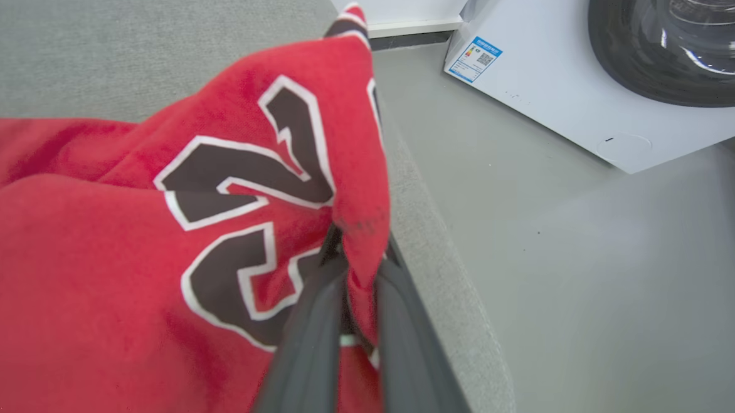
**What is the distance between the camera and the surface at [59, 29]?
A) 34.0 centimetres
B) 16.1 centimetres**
B

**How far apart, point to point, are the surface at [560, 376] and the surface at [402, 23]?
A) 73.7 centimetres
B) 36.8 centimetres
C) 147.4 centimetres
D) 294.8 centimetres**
A

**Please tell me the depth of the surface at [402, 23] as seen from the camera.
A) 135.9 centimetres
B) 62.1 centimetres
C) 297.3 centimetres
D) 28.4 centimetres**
B

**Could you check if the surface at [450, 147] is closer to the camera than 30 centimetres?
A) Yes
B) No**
B

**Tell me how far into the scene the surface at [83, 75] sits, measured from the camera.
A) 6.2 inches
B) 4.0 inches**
A

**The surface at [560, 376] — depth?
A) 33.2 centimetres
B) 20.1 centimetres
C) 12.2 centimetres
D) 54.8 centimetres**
D

